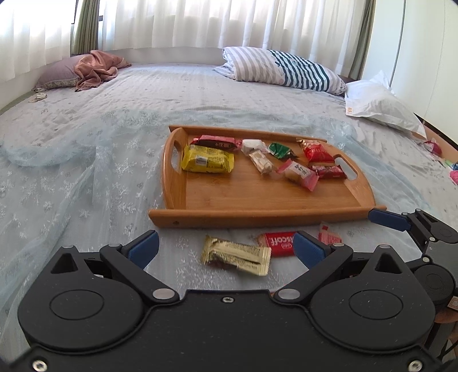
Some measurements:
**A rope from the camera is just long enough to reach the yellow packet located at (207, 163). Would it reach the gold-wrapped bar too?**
yes

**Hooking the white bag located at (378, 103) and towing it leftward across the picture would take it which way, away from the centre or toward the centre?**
toward the centre

